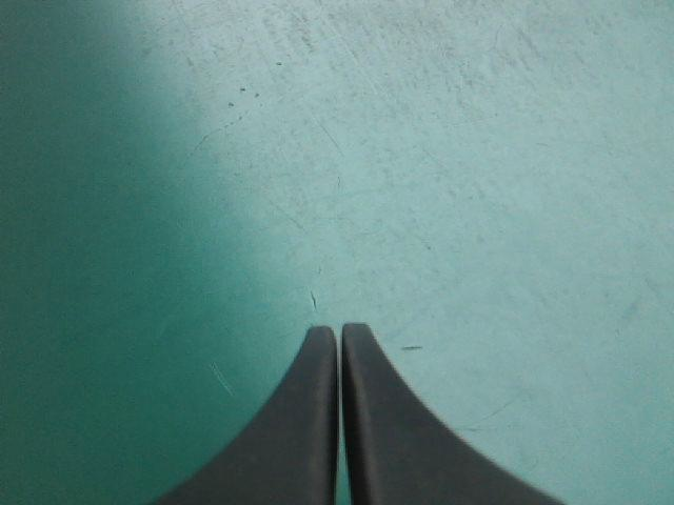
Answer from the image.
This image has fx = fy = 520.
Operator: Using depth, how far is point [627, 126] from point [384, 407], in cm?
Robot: That's roughly 27.3 cm.
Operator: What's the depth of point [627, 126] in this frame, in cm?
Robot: The camera is 29.0 cm from point [627, 126].
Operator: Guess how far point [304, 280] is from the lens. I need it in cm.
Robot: It's 25.5 cm away.
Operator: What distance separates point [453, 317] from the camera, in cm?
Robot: It's roughly 24.1 cm from the lens.
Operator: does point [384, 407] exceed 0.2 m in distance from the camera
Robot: No
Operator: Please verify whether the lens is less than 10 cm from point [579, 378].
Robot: No
